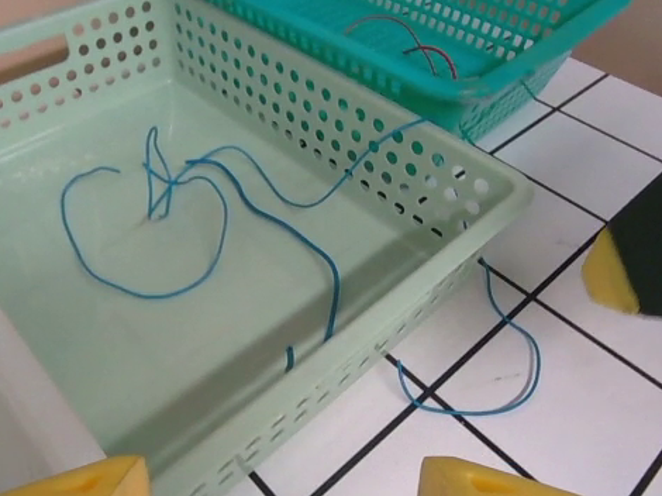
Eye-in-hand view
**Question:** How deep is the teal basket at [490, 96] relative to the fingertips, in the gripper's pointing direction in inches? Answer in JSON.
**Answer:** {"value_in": 9.7}

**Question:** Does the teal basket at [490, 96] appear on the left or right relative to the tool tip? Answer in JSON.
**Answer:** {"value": "right"}

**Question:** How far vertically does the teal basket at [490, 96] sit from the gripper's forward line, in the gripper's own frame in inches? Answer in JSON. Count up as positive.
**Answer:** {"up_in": 1.1}

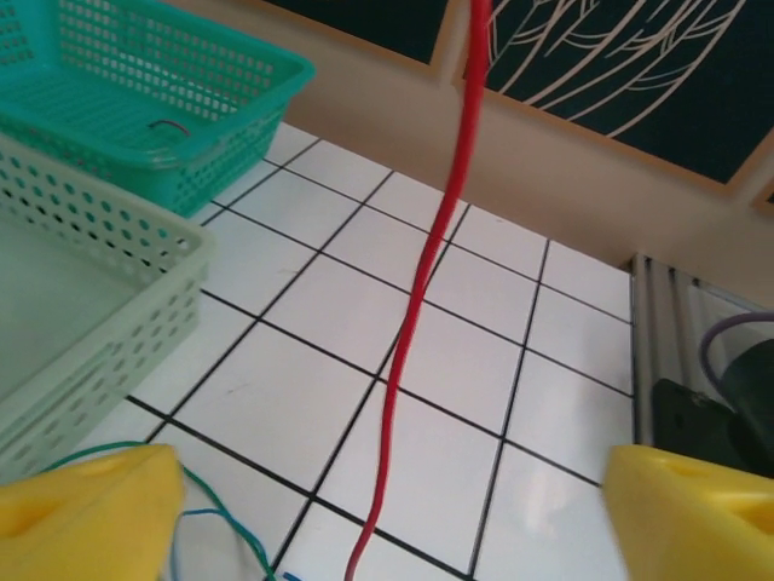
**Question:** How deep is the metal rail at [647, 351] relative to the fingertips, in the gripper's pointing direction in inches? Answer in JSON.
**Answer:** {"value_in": 12.2}

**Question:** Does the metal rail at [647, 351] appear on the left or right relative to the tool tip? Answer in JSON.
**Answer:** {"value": "right"}

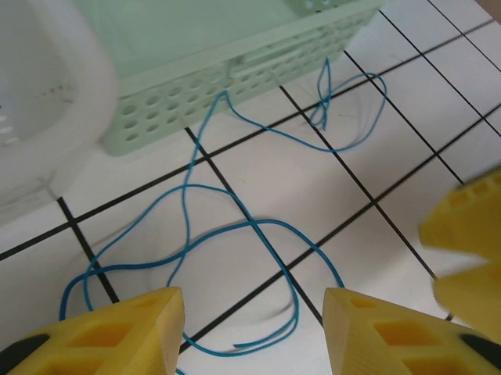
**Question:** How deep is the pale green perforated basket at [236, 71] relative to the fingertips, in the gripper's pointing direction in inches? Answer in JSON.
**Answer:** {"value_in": 5.9}

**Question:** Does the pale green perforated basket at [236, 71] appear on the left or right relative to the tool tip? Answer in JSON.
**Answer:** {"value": "left"}

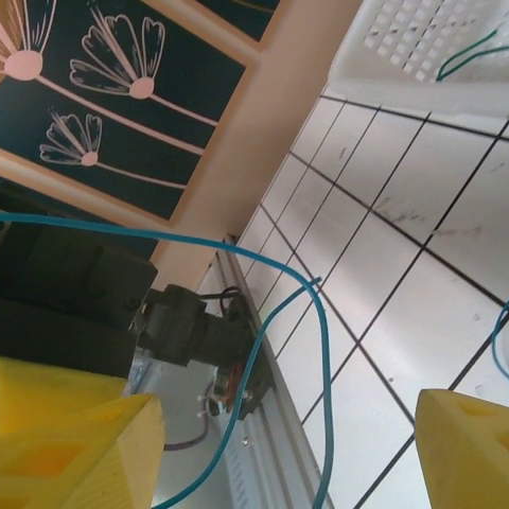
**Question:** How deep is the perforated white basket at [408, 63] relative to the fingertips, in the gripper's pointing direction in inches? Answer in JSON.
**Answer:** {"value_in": 13.7}

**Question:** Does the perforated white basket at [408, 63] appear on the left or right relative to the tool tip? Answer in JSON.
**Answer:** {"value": "right"}

